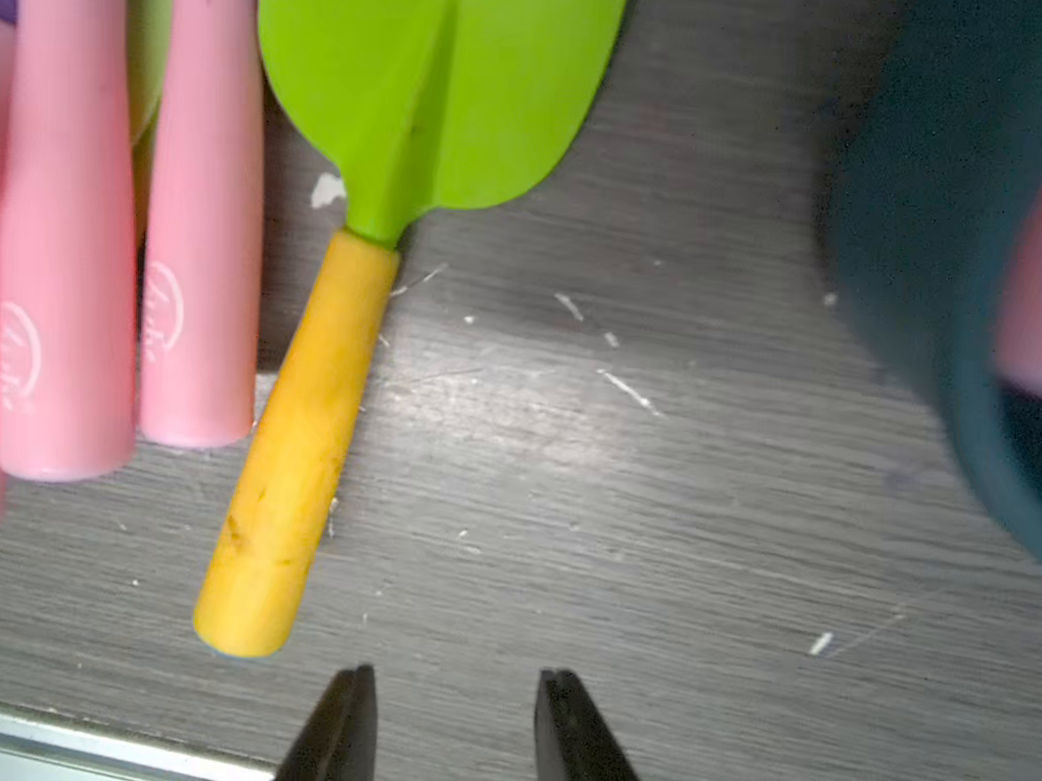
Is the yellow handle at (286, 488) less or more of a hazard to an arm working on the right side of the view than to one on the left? less
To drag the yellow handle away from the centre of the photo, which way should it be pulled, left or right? left
